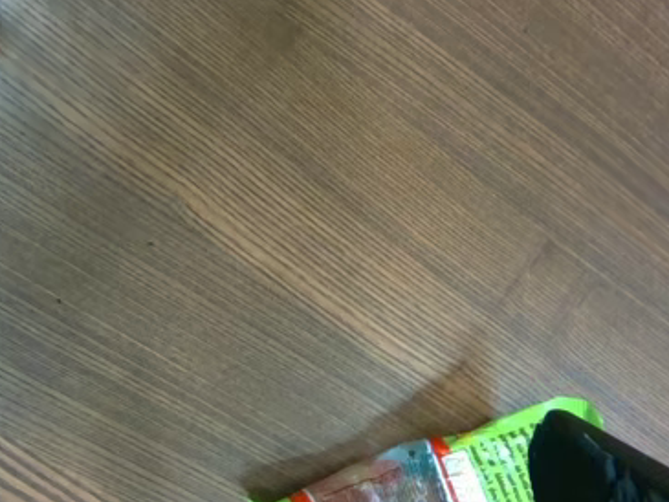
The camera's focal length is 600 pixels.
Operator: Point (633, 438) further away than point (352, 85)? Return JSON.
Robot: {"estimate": true}
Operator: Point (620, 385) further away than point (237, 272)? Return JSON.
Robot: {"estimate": true}
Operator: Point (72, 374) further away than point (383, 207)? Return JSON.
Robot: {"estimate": false}
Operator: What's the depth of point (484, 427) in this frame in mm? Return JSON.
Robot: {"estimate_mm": 318}
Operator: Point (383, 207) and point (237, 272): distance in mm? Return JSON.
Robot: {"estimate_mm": 77}
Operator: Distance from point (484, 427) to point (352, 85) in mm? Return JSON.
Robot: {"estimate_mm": 183}
